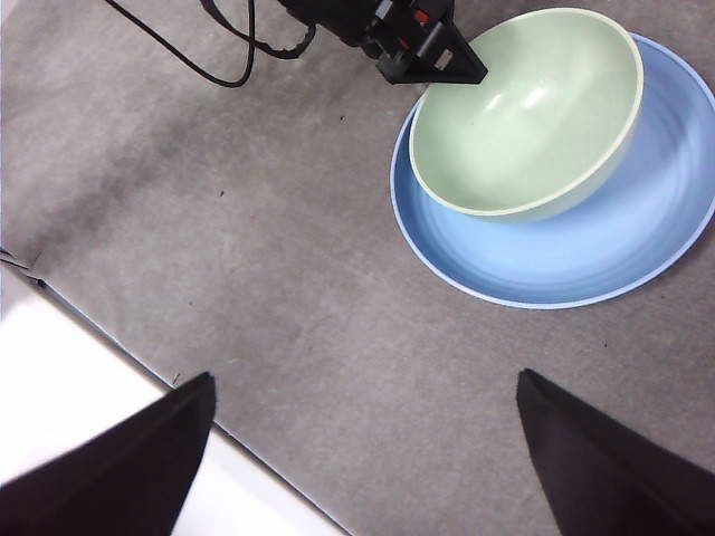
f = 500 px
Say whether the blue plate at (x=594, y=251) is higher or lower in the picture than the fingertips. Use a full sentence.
The blue plate at (x=594, y=251) is higher in the picture.
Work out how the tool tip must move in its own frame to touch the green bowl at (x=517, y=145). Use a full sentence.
Measured from the fingertips in gripper coordinates, the green bowl at (x=517, y=145) lies 10.1 cm to the right, 2.5 cm up and 24.0 cm forward.
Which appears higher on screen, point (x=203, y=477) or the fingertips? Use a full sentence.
In the camera image, the fingertips appear higher than point (x=203, y=477).
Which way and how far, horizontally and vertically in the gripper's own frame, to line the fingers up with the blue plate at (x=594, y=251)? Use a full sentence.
To center the blue plate at (x=594, y=251) on the tool axis, the gripper moves 14.2 cm to the right and 3.4 cm down.
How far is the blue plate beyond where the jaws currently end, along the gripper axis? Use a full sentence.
Projected onto the approach axis, the distance from the fingertips to the blue plate comes to 19.3 cm.
